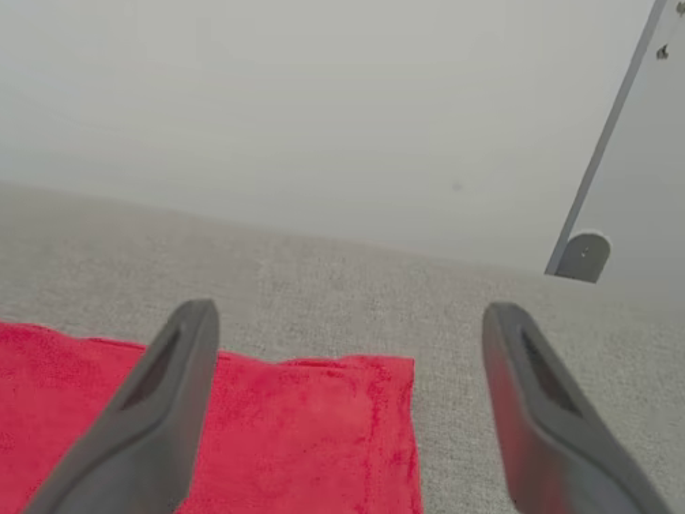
1. Can you tell how far the spot at pixel (98, 179) is from the camera?
60.5 cm
2. How far back from the lens is the spot at pixel (273, 435)?
25.9 cm
3. quick check: the spot at pixel (504, 37) or the spot at pixel (327, 308) closer to cam?
The spot at pixel (327, 308)
4. In the actual world, the spot at pixel (422, 296) is how far from the spot at pixel (98, 179)?
36.7 cm
5. How far does the camera sit from the spot at pixel (275, 385)?
27.9 cm
6. How far is the spot at pixel (273, 435) away from the spot at pixel (189, 319)?
16.7 cm
